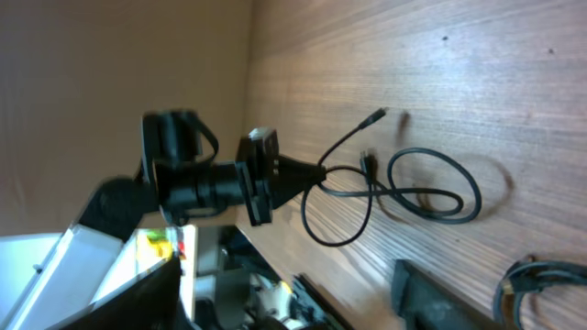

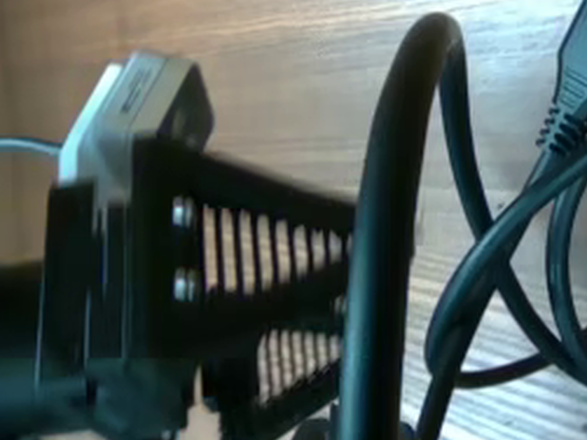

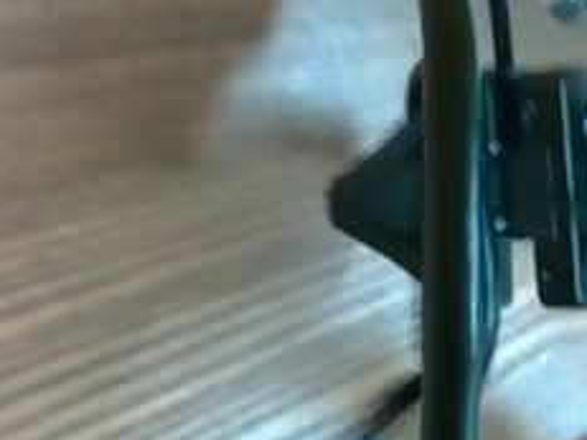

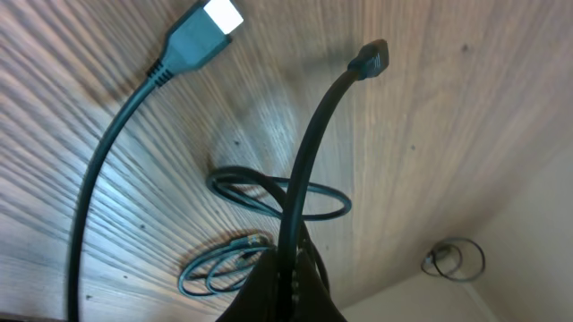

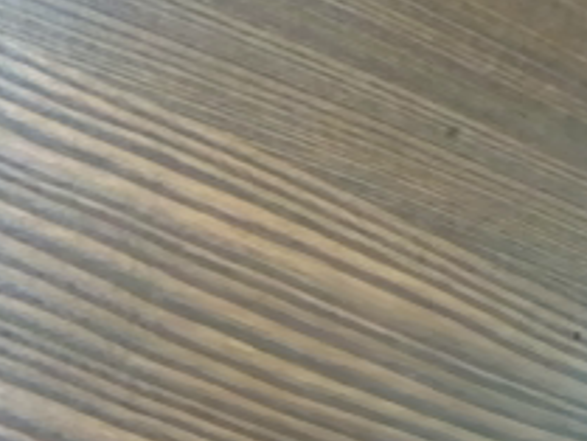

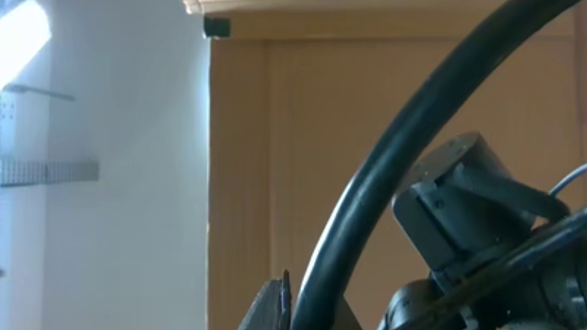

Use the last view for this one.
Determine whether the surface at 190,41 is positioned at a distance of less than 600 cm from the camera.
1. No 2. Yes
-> 2.
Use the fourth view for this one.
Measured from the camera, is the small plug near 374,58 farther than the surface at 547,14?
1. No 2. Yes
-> 1.
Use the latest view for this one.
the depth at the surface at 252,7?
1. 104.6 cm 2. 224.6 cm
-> 1.
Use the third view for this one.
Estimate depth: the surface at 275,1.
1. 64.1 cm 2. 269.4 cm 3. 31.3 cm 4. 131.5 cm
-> 3.
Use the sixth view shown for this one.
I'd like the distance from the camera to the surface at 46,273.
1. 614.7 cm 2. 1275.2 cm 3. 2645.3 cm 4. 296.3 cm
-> 4.
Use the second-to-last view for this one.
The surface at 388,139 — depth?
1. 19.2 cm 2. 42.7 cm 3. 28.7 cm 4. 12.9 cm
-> 3.
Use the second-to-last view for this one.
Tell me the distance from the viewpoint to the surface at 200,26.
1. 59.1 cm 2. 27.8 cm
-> 2.
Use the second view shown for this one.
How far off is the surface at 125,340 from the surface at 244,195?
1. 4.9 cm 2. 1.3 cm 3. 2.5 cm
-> 1.
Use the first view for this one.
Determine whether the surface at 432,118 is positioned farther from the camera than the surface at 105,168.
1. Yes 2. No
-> 2.
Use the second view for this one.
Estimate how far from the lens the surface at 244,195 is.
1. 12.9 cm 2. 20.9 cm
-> 2.
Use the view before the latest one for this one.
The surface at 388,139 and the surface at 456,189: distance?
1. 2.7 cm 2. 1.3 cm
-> 1.
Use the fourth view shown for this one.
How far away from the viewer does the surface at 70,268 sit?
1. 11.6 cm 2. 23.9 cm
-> 2.
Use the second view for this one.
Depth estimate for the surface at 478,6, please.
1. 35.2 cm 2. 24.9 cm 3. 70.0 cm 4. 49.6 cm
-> 1.
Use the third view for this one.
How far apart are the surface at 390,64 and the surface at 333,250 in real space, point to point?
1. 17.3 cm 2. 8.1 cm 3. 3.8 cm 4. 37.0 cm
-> 2.
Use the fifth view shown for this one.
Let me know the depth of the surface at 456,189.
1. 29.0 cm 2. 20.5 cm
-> 1.
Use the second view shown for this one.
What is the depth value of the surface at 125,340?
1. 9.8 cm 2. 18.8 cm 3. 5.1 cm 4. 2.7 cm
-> 2.
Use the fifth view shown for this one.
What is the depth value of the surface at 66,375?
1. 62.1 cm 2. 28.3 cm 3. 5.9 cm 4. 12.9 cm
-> 2.
